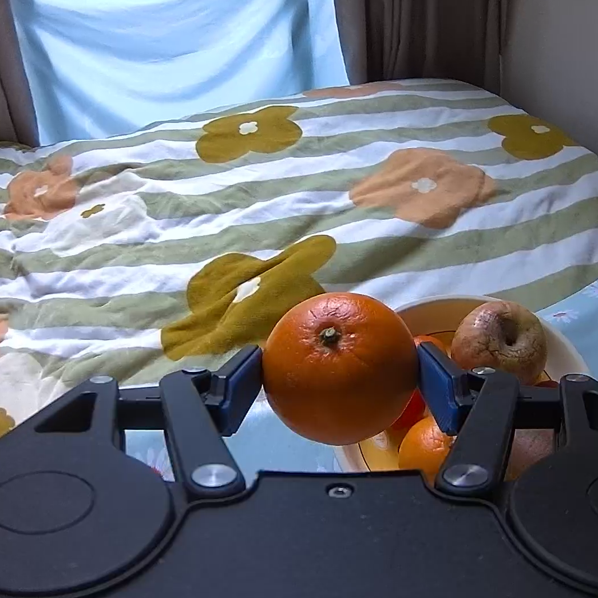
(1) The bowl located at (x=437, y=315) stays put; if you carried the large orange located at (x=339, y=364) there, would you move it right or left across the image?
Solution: right
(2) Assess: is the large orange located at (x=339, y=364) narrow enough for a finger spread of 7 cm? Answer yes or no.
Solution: yes
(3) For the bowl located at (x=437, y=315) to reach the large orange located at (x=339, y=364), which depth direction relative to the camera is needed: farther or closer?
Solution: closer
